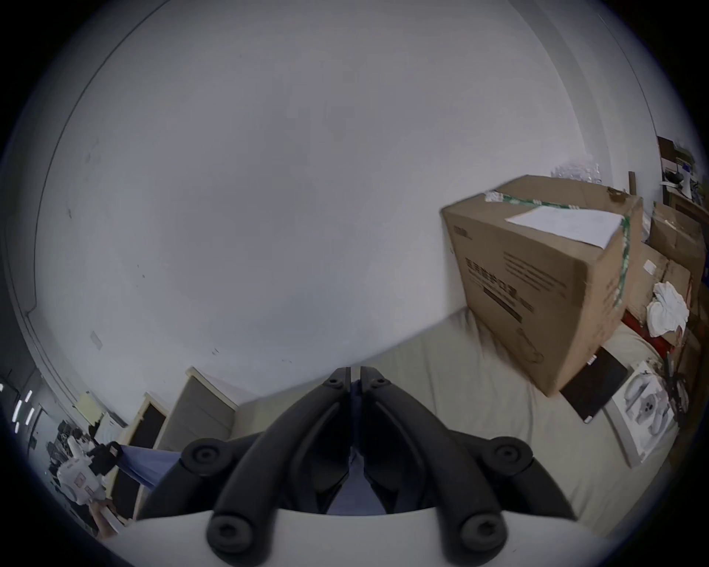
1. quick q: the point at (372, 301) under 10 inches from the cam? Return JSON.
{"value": false}
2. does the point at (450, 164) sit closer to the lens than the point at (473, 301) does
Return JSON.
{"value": true}
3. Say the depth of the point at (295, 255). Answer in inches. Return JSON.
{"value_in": 29.8}
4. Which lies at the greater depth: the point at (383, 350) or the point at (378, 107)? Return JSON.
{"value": "point at (383, 350)"}
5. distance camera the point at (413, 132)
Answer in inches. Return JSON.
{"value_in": 23.7}
